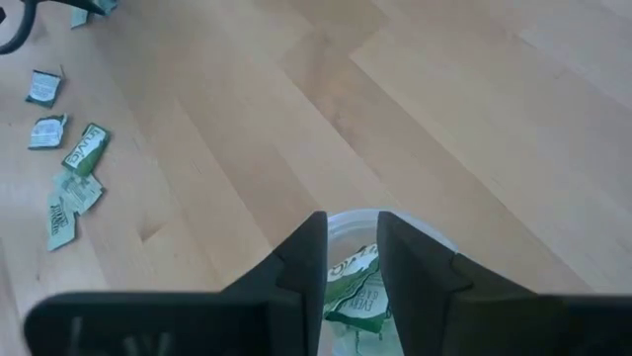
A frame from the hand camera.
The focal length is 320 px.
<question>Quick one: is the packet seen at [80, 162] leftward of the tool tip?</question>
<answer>yes</answer>
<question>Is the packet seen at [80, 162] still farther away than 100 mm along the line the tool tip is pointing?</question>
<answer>yes</answer>
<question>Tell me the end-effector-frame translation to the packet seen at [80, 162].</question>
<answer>left 243 mm, then down 41 mm, then forward 204 mm</answer>
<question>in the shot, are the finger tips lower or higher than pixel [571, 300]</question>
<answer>higher</answer>
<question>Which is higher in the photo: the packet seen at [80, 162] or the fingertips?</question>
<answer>the packet seen at [80, 162]</answer>
